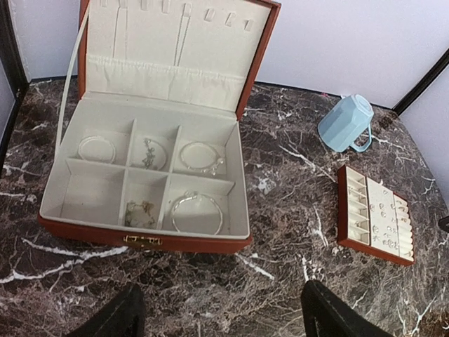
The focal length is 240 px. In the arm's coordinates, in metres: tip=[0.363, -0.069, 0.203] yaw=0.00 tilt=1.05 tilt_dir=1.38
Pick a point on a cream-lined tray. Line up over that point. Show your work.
Cream-lined tray: pixel (374, 224)
Spot straight below the gripper: (173, 306)
Gap right in the image ≈ 0.340 m
Gap up in the image ≈ 0.115 m
Image right, in the arm's axes = (cos(yaw), sin(yaw)) = (cos(0.00), sin(0.00)) = (1.000, 0.000)
Image up, in the arm's axes = (-sin(yaw), cos(yaw)) = (0.000, 1.000)
Move = gap right × image right + gap up × image up = 0.340 × (1.000, 0.000) + 0.115 × (0.000, 1.000) = (0.340, 0.115) m
Goal = tip + move = (0.363, -0.069) + (0.340, 0.115) = (0.703, 0.046) m
Length of the move = √(0.340² + 0.115²) = 0.359 m
Lined up already (within 0.02 m)? 0.359 ≥ 0.02, so no
